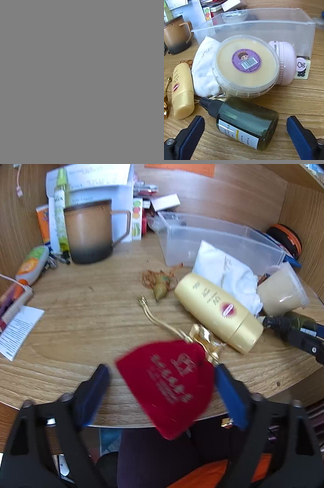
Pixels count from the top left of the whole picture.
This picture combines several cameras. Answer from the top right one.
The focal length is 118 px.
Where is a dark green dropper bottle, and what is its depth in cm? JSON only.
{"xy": [246, 123], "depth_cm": 9.3}
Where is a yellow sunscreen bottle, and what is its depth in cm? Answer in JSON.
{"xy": [182, 89], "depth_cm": 15.4}
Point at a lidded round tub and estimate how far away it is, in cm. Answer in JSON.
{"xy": [246, 64], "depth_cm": 11.5}
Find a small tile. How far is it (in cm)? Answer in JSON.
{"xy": [302, 68], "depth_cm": 16.2}
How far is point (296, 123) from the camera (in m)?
0.09
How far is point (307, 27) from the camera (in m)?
0.17
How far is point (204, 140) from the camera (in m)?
0.13
